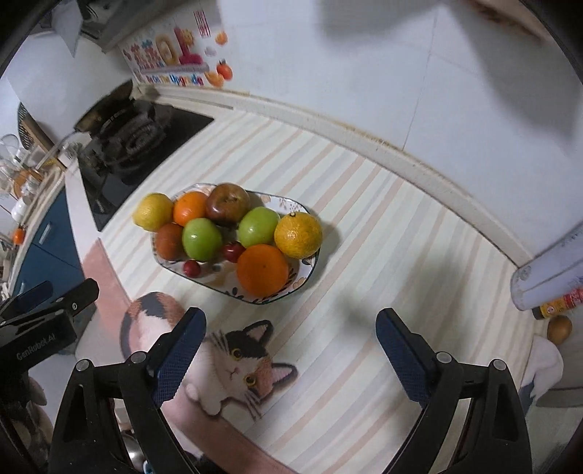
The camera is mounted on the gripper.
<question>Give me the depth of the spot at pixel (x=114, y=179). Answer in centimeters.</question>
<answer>Approximately 45.3 centimeters.</answer>
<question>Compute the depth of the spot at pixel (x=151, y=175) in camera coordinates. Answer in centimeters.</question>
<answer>43.4 centimeters from the camera.</answer>
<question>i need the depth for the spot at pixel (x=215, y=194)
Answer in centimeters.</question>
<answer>It's roughly 29.4 centimeters from the lens.</answer>
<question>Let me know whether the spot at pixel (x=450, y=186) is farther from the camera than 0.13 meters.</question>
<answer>yes</answer>
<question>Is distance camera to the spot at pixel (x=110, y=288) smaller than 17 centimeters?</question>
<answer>no</answer>
